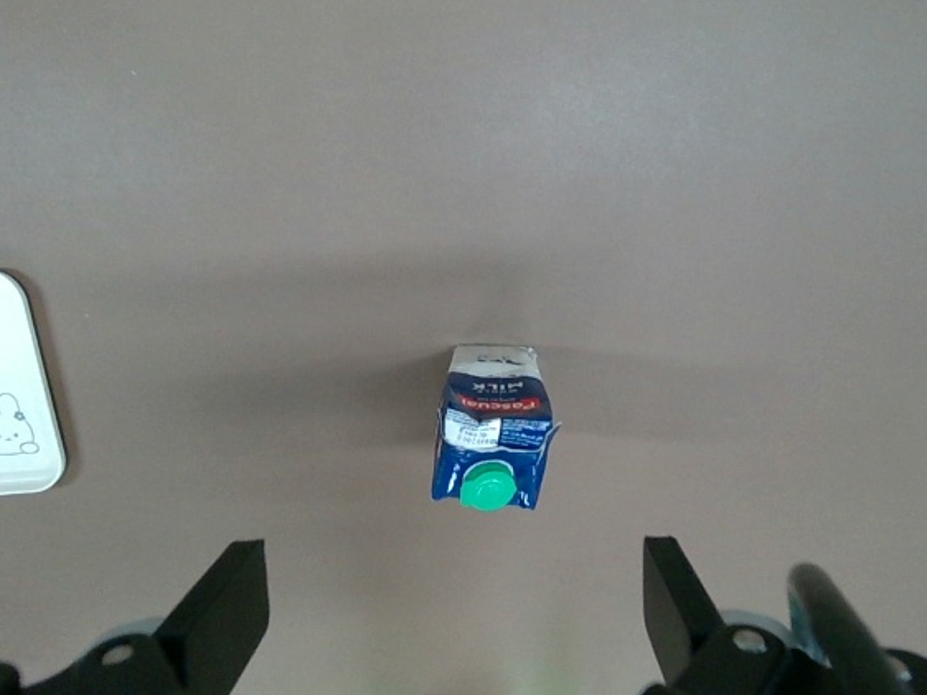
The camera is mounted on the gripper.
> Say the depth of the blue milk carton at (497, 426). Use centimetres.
Close to 39.0 centimetres.
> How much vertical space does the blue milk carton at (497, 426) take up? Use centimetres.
It's 20.8 centimetres tall.
